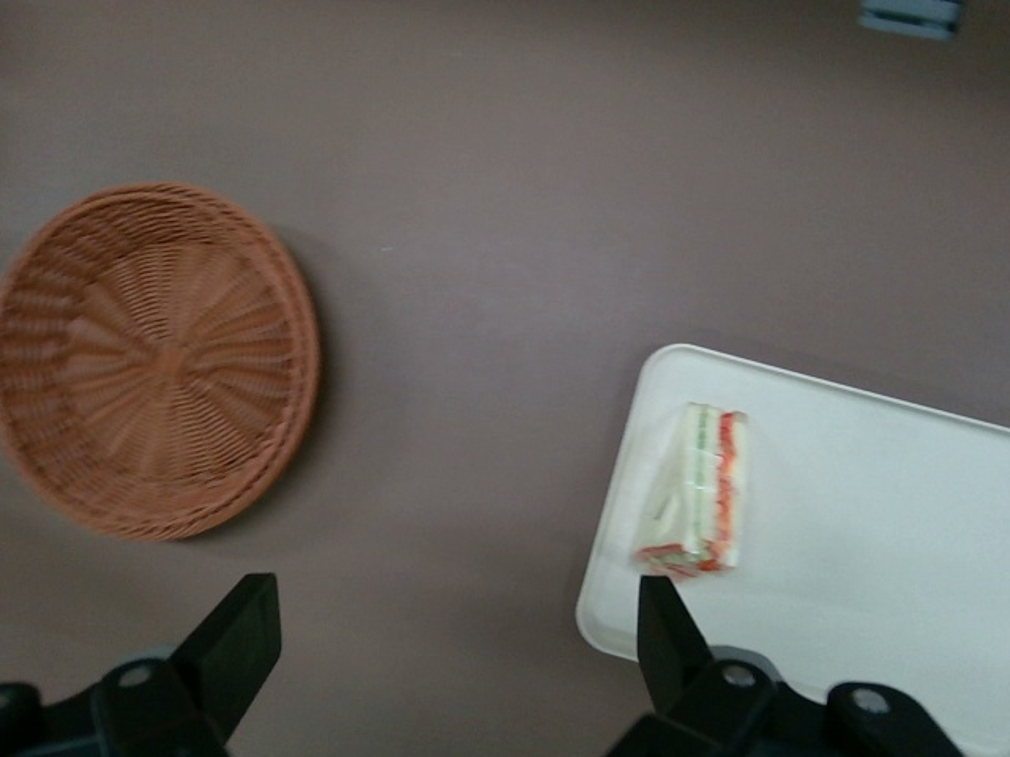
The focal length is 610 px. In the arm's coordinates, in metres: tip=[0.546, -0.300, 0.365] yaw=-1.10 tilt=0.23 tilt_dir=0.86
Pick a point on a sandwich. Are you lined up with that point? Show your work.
Sandwich: at (703, 494)
Going straight down, the gripper lands at: (530, 467)
Offset right in the picture: about 0.130 m
Offset up in the picture: about -0.016 m
Picture right, in the arm's axes = (cos(yaw), sin(yaw)) = (cos(-1.10), sin(-1.10)) = (0.454, -0.891)
Picture up, in the arm's axes = (-sin(yaw), cos(yaw)) = (0.891, 0.454)
Move = offset right * picture right + offset up * picture up = 0.130 * (0.454, -0.891) + (-0.016) * (0.891, 0.454) = (0.045, -0.123) m
Target = tip + move = (0.546, -0.300) + (0.045, -0.123) = (0.591, -0.423) m
Length of the move = sqrt(0.045^2 + (-0.123)^2) = 0.131 m
Lined up (within 0.02 m)? 0.131 >= 0.02, so no
